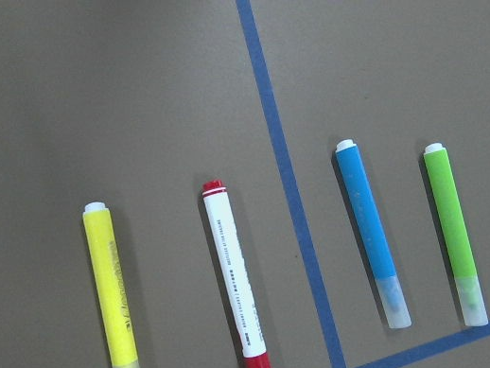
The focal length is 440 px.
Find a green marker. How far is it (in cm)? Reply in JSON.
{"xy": [435, 155], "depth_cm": 29.4}
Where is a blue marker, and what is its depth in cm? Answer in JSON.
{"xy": [346, 153], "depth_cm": 28.2}
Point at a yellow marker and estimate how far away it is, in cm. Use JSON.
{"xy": [96, 215], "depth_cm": 25.2}
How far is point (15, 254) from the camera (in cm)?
25.4
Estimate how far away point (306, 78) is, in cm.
29.4
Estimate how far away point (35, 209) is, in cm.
25.8
